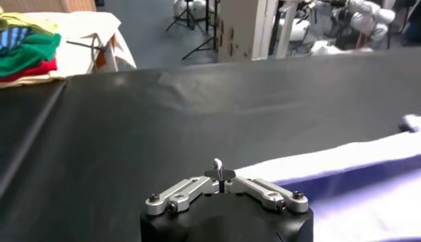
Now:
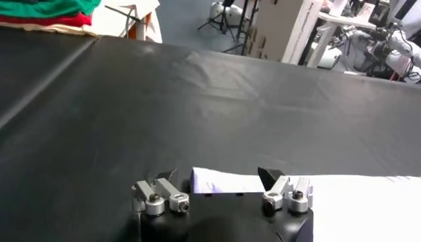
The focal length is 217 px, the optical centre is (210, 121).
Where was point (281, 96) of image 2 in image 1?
[254, 98]
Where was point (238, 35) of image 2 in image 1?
[207, 28]
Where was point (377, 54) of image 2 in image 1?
[342, 19]
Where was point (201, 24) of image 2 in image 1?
[168, 24]
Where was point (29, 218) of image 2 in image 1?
out of view
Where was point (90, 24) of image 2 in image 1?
[56, 68]
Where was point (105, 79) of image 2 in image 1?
[84, 124]
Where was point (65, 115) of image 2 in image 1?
[55, 173]
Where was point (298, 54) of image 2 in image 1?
[268, 38]
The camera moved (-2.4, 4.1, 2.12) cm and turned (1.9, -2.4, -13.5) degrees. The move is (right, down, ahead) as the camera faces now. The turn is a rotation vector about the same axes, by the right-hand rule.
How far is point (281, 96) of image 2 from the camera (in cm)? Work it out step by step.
In image 1: (254, 98)
Lens distortion: small
Without the rotation = (254, 98) rotated by (-1.9, 2.4, 13.5) degrees = (267, 117)
Parallax in y = 117 - 96 = 21 px
Pixels from centre = 117 - 121 = -4 px
Depth = (focal length * move down - pixels from centre * move ahead) / parallax = (217 * 4.1 - (-4) * 2.12) / 21 = (889.7 - (-8.48)) / 21 = 898.18 / 21 = 42.8 cm
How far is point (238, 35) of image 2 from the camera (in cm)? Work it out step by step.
In image 1: (207, 28)
Lens distortion: small
Without the rotation = (207, 28) rotated by (-1.9, 2.4, 13.5) degrees = (237, 39)
Parallax in y = 39 - 35 = 4 px, too small to triangulate
Depth by eye ~ 324.9 cm
